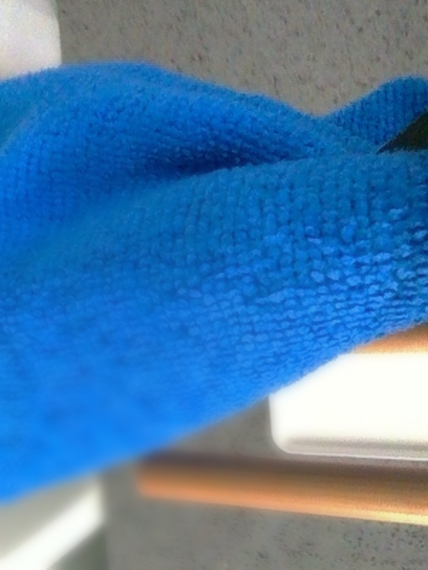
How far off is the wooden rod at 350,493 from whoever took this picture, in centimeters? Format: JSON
{"result_cm": 14.2}

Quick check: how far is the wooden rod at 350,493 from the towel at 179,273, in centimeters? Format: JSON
{"result_cm": 9.7}

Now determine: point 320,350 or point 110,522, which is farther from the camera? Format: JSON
{"result": "point 110,522"}

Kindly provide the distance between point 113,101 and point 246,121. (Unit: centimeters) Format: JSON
{"result_cm": 2.6}

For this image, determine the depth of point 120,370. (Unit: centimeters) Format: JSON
{"result_cm": 8.0}

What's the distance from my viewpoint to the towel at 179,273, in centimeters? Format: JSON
{"result_cm": 7.3}

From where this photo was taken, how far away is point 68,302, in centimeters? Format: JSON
{"result_cm": 8.0}

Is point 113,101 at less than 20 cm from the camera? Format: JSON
{"result": true}

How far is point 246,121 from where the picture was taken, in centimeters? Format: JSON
{"result_cm": 9.6}

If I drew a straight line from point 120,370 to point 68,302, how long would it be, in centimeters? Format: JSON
{"result_cm": 1.2}

